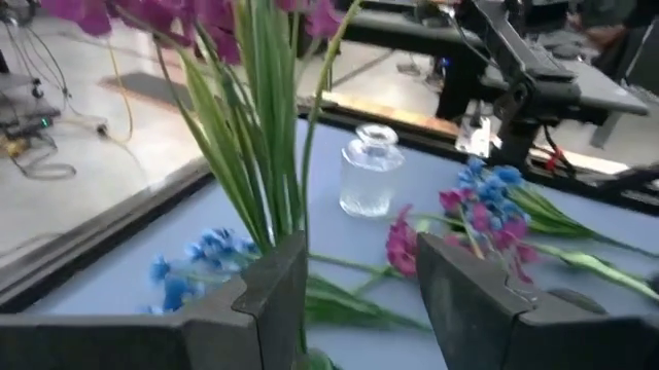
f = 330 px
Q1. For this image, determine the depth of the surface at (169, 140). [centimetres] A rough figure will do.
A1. around 220 centimetres

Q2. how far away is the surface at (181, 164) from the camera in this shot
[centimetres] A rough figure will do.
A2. around 197 centimetres

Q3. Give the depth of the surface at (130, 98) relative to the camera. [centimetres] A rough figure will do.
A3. around 267 centimetres

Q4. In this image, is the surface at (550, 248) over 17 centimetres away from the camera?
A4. yep

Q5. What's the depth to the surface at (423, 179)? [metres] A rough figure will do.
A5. around 0.48 metres

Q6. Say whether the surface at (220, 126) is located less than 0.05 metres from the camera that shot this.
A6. nope

